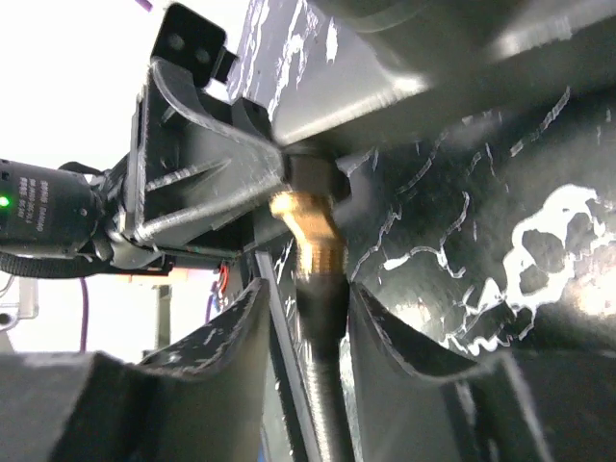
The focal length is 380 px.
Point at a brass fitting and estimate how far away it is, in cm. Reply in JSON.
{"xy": [306, 214], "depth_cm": 14.4}
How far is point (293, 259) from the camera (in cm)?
29.7
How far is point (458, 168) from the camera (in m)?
0.155
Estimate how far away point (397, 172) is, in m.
0.191
